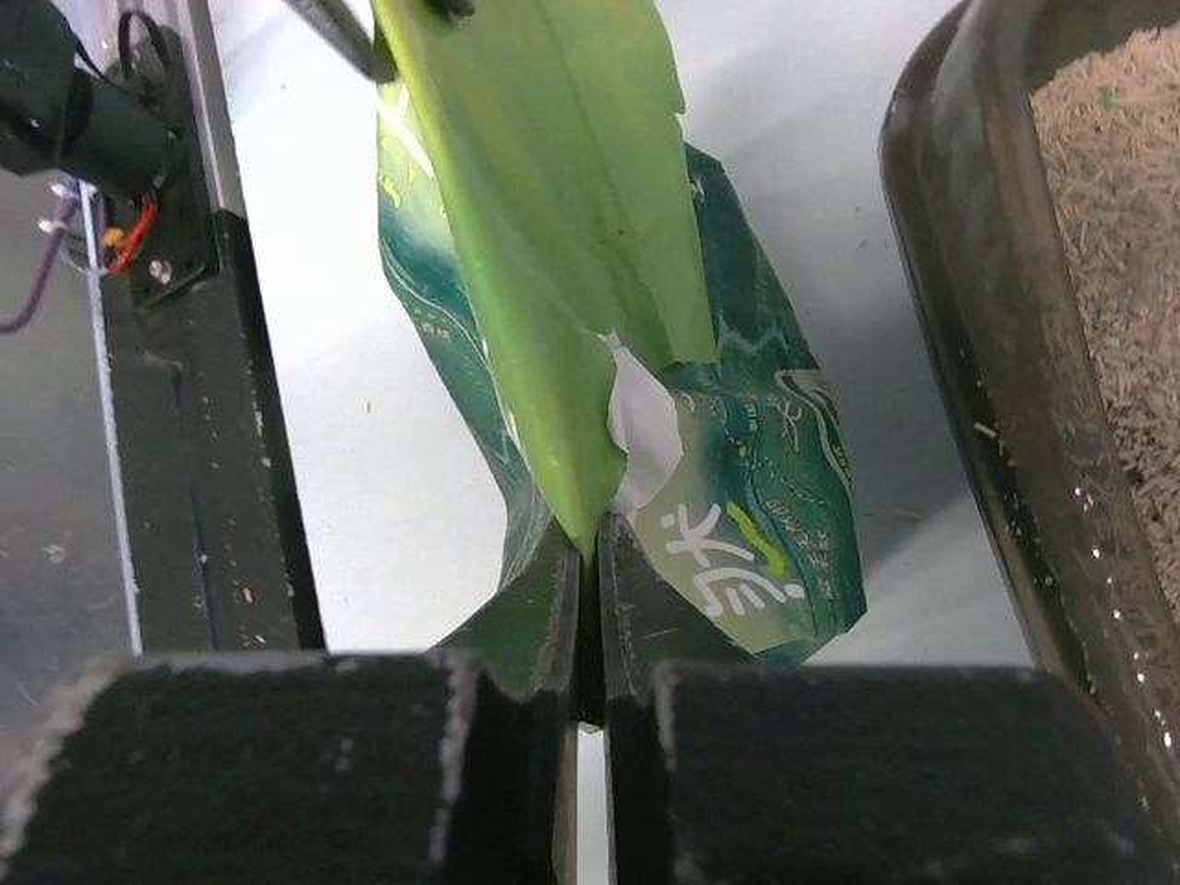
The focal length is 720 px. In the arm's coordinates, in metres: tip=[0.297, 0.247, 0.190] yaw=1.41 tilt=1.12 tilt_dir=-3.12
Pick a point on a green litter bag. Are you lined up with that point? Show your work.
Green litter bag: pixel (579, 271)
Spot straight below the gripper: (592, 527)
Offset right in the image ≈ -0.003 m
Offset up in the image ≈ 0.056 m
Image right, in the arm's axes = (cos(yaw), sin(yaw)) = (cos(1.41), sin(1.41)) = (0.160, 0.987)
Image up, in the arm's axes = (-sin(yaw), cos(yaw)) = (-0.987, 0.160)
Move = offset right × image right + offset up × image up = -0.003 × (0.160, 0.987) + 0.056 × (-0.987, 0.160) = (-0.056, 0.006) m
Target = tip + move = (0.297, 0.247) + (-0.056, 0.006) = (0.241, 0.253) m
Length of the move = √((-0.056)² + 0.006²) = 0.056 m
Lined up (within 0.02 m)? 0.056 ≥ 0.02, so no
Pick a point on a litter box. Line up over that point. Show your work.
Litter box: pixel (961, 152)
Spot straight below the gripper: (592, 527)
Offset right in the image ≈ 0.086 m
Offset up in the image ≈ 0.111 m
Image right, in the arm's axes = (cos(yaw), sin(yaw)) = (cos(1.41), sin(1.41)) = (0.160, 0.987)
Image up, in the arm's axes = (-sin(yaw), cos(yaw)) = (-0.987, 0.160)
Move = offset right × image right + offset up × image up = 0.086 × (0.160, 0.987) + 0.111 × (-0.987, 0.160) = (-0.096, 0.103) m
Target = tip + move = (0.297, 0.247) + (-0.096, 0.103) = (0.201, 0.350) m
Length of the move = √((-0.096)² + 0.103²) = 0.141 m
Already lined up (within 0.02 m)? 0.141 ≥ 0.02, so no
